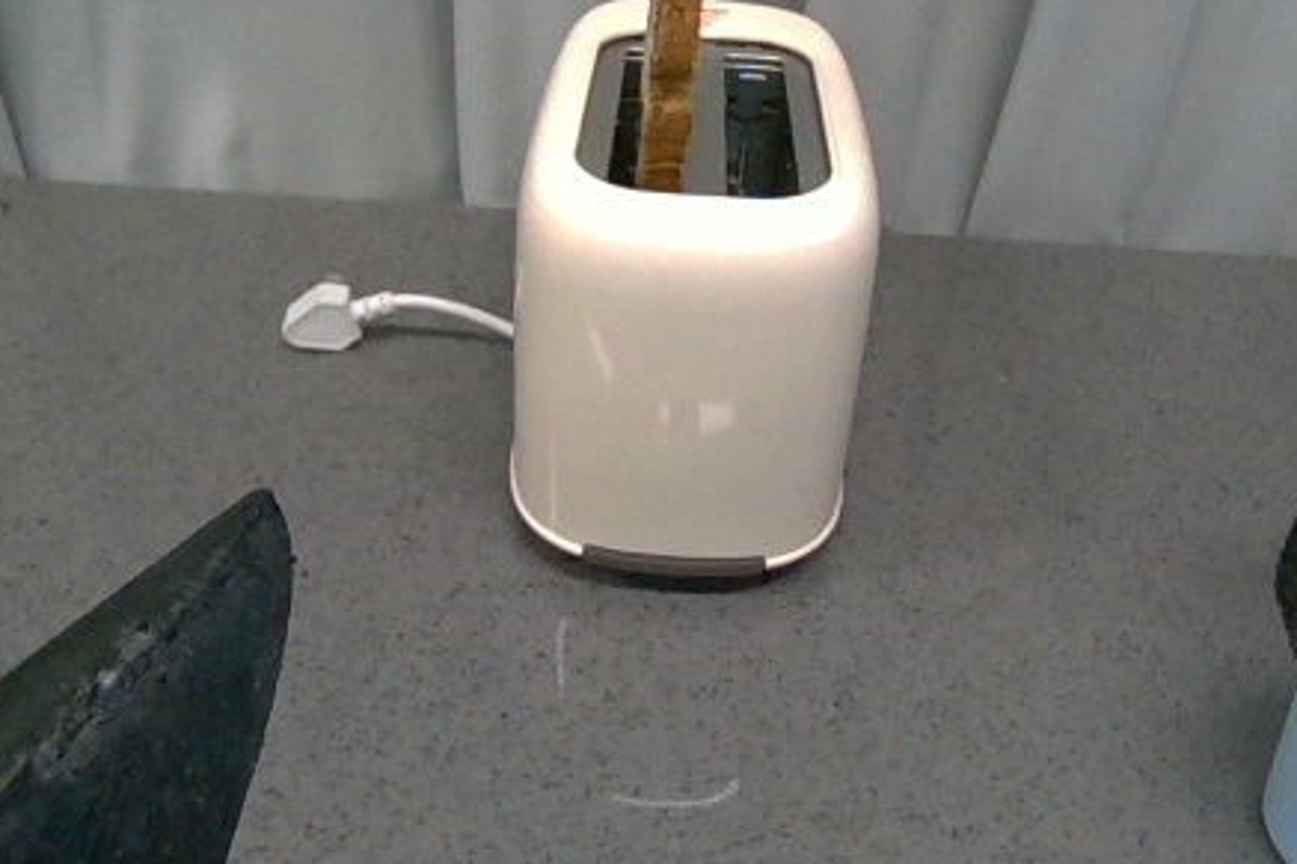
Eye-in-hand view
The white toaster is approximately 12 cm in width.
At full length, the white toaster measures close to 24 cm.
